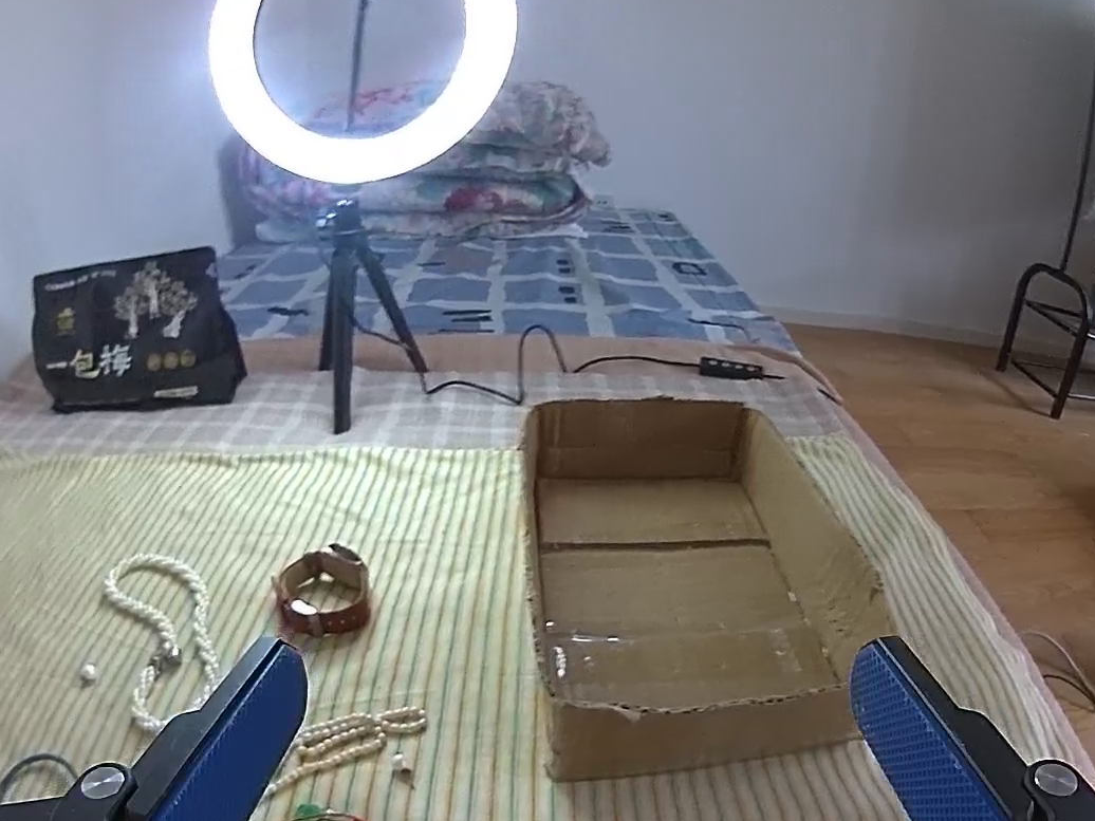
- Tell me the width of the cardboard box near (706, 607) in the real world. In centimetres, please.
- Approximately 19.1 cm
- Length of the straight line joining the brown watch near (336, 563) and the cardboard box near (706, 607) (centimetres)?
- Approximately 22.2 cm
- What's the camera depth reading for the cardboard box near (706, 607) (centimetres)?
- Approximately 37.0 cm
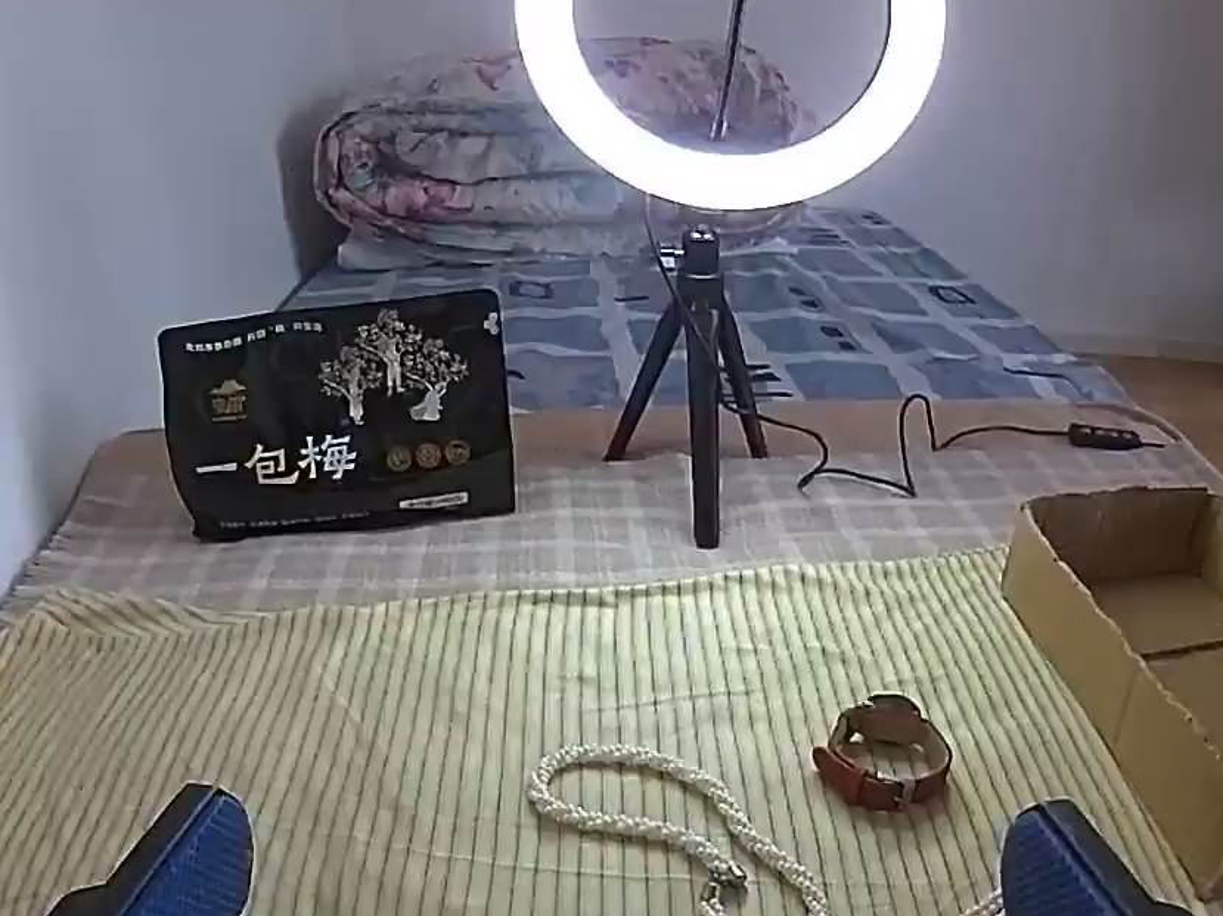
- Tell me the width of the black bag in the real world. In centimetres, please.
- Approximately 14.6 cm
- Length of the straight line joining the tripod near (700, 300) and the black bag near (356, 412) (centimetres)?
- Approximately 23.8 cm
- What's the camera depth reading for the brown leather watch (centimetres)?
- Approximately 42.0 cm
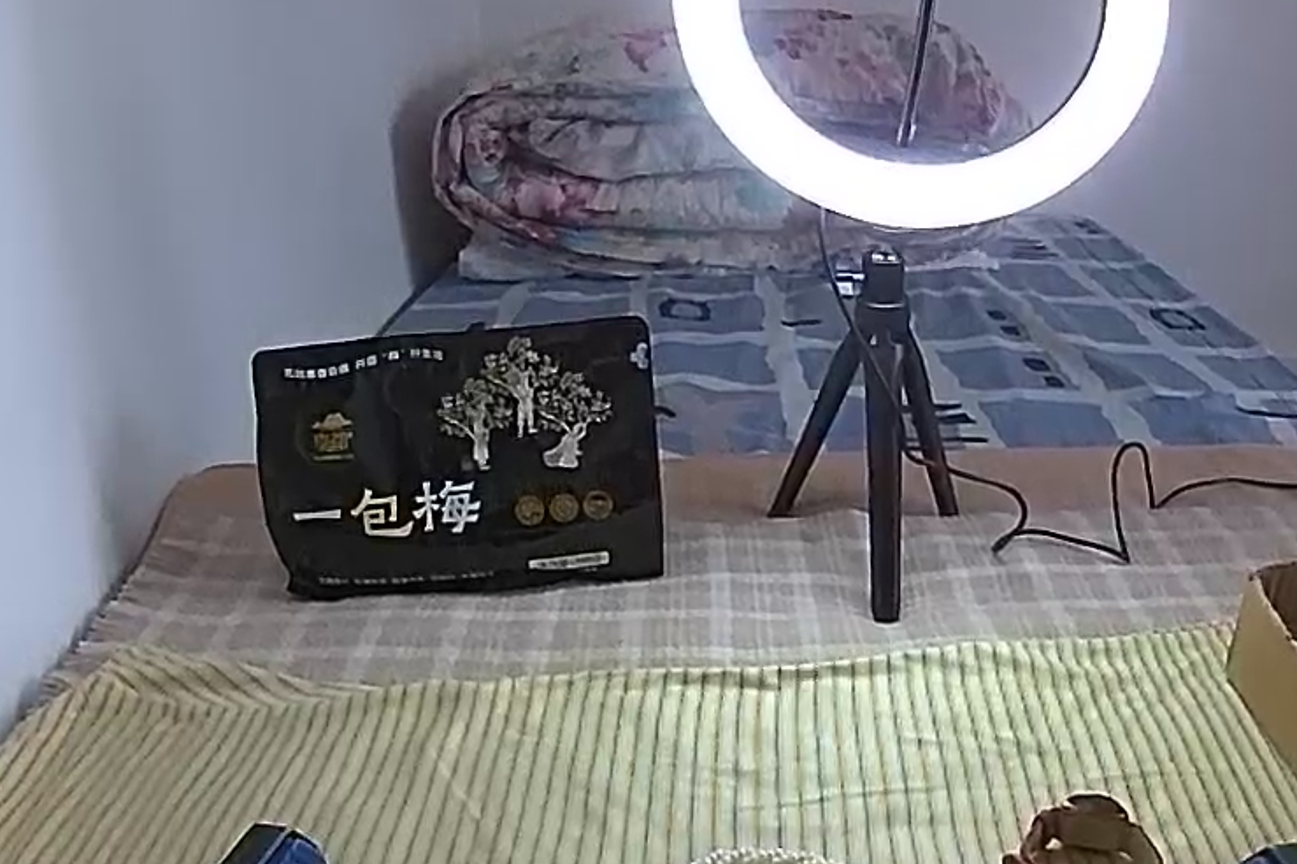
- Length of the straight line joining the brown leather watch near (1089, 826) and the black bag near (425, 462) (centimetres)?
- Approximately 40.5 cm
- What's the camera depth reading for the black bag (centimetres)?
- Approximately 59.7 cm
